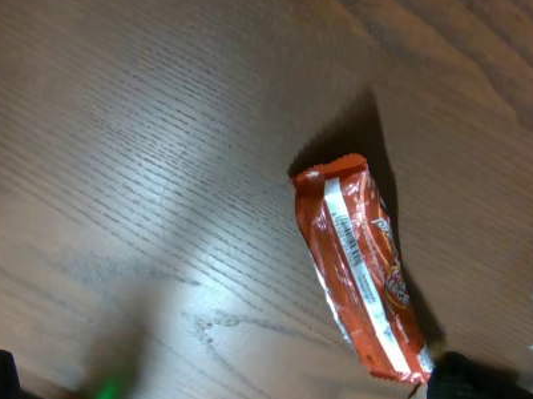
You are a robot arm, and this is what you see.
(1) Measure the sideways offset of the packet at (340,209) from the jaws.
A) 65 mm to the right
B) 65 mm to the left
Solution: A
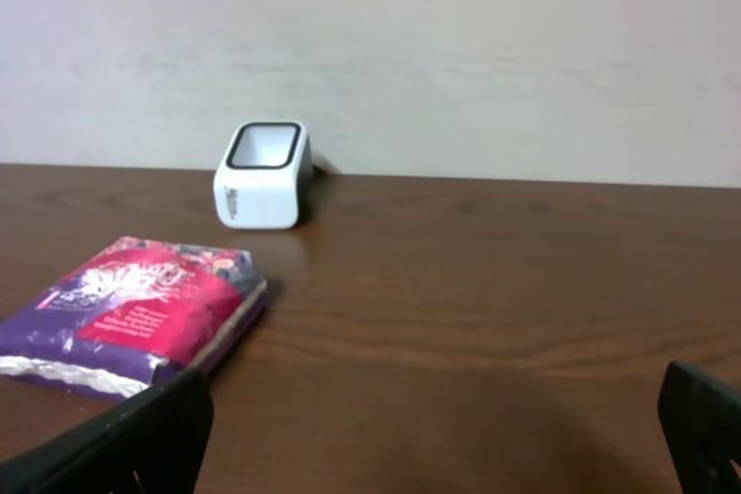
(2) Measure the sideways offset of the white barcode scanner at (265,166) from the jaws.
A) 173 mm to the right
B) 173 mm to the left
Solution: B
